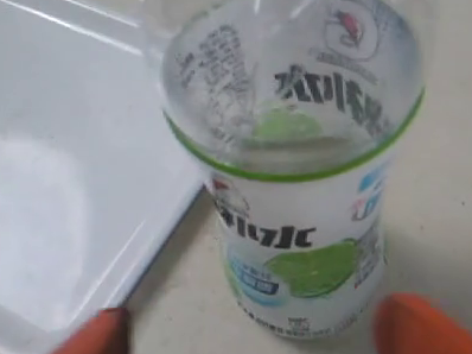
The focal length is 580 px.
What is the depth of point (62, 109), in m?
0.349
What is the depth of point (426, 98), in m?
0.331
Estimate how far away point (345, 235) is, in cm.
18.8
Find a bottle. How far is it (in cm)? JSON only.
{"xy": [295, 165], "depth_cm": 14.8}
